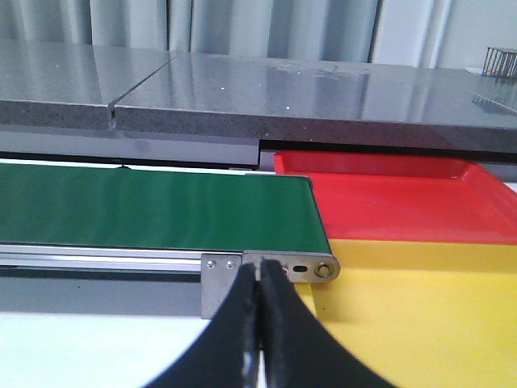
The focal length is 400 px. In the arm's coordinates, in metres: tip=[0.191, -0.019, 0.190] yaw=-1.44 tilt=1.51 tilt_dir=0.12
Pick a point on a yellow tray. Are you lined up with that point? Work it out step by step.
Yellow tray: at (424, 311)
Going straight down, the gripper lands: below the picture
Error right in the picture ≈ 0.157 m
Error up in the picture ≈ 0.194 m
Picture right, in the arm's axes = (cos(yaw), sin(yaw)) = (cos(-1.44), sin(-1.44)) = (0.130, -0.991)
Picture up, in the arm's axes = (-sin(yaw), cos(yaw)) = (0.991, 0.130)
Move = error right × picture right + error up × picture up = 0.157 × (0.130, -0.991) + 0.194 × (0.991, 0.130) = (0.213, -0.130) m
Target = tip + move = (0.191, -0.019) + (0.213, -0.130) = (0.404, -0.149) m
Length of the move = √(0.213² + (-0.130)²) = 0.250 m
Lined up (within 0.02 m)? 0.250 ≥ 0.02, so no
